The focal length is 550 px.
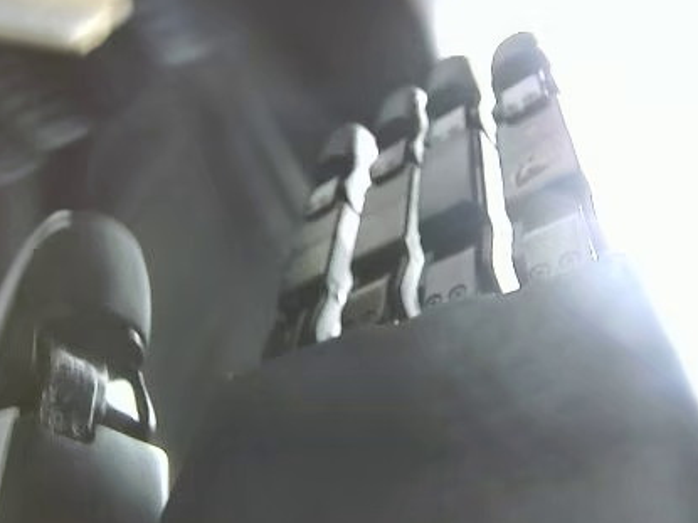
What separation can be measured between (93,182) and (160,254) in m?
0.16

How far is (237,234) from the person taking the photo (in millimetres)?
962

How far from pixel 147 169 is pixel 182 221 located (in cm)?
10.4

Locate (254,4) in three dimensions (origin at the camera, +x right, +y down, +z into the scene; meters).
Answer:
(-0.163, -0.445, 0.944)

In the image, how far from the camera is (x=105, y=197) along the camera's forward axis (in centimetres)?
90.8

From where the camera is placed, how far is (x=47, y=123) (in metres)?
0.57

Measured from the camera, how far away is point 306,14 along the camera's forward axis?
1.00m

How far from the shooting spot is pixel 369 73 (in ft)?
3.35

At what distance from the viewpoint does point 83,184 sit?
2.941 feet

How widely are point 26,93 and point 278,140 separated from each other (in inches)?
17.45

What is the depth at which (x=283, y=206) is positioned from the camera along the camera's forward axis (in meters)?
0.97

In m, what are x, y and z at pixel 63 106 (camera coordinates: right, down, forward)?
(-0.303, -0.164, 0.579)

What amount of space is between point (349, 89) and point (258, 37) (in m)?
0.19

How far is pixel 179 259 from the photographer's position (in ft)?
3.11

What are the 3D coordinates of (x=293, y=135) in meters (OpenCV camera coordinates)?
(-0.099, -0.225, 0.979)

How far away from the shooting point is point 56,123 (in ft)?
1.89
